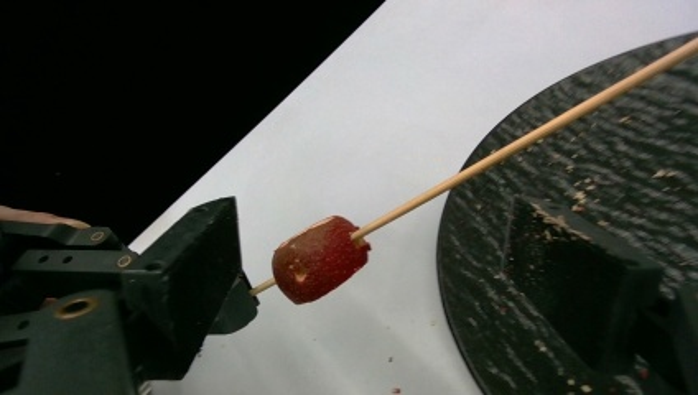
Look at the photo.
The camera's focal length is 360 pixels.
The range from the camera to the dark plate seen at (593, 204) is 15.6 cm.
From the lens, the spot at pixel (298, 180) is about 31.5 cm away.
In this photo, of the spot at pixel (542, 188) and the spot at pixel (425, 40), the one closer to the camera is the spot at pixel (542, 188).
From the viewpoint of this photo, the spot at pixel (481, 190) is 18.2 cm away.
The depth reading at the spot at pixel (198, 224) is 7.8 cm.
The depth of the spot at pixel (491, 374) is 12.8 cm.
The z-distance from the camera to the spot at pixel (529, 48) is 26.1 cm.
